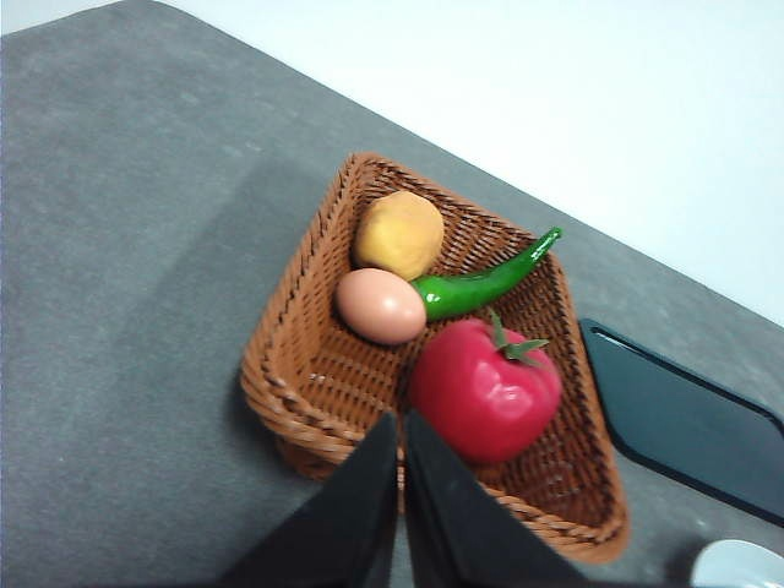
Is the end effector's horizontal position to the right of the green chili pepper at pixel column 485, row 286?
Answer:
No
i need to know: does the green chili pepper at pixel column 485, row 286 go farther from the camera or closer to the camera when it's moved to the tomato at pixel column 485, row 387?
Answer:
closer
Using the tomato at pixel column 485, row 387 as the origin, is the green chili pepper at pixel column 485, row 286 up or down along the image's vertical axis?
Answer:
up
